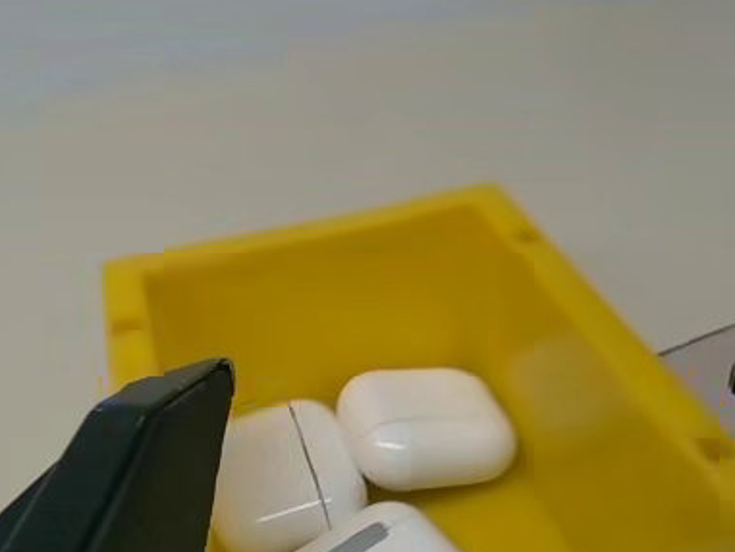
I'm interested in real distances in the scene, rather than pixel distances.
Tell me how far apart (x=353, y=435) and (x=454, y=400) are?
33mm

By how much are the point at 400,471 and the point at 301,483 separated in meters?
0.030

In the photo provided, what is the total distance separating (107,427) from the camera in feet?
0.239

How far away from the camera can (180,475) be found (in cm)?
7.9

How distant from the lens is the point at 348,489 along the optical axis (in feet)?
0.689

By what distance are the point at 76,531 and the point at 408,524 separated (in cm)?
14.6

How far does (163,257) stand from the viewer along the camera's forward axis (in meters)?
0.228

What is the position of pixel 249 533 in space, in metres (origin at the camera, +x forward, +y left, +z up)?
(0.202, 0.032, -0.069)

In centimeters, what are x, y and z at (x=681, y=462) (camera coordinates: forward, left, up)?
(16.0, -6.9, -4.1)

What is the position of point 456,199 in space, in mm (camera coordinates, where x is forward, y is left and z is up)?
(244, -28, 24)

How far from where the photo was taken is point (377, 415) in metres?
0.225

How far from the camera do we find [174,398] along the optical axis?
81mm

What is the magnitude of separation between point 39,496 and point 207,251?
0.167m

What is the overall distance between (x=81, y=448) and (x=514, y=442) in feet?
0.590

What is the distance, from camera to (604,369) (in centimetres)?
18.6

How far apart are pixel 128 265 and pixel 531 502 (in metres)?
0.141

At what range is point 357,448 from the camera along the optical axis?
0.729ft

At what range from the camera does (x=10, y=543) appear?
6.2 centimetres
